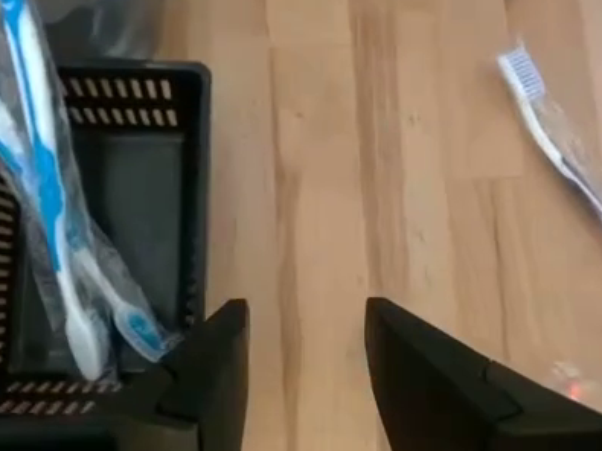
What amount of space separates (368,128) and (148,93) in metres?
0.119

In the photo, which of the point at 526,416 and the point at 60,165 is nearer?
the point at 526,416

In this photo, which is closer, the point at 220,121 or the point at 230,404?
the point at 230,404

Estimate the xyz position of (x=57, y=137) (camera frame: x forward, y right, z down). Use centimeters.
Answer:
(20.1, -10.4, -3.7)

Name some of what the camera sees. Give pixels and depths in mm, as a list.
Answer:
- loose toothbrush [598, 195]: 285 mm

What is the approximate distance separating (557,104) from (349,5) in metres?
0.131

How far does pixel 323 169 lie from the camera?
26.9cm

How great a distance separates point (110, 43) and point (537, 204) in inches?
9.80

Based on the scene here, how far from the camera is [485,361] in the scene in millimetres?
77

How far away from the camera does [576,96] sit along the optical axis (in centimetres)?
29.7

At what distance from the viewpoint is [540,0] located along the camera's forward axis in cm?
30.4

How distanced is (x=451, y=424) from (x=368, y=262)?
7.68 inches

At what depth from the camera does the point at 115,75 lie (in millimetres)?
213

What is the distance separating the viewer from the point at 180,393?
0.064 metres

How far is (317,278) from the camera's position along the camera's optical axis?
0.259 metres

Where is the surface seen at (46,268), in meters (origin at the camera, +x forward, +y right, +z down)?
(0.207, -0.112, 0.019)

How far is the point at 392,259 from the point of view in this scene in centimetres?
26.6

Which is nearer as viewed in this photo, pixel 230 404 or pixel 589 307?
pixel 230 404
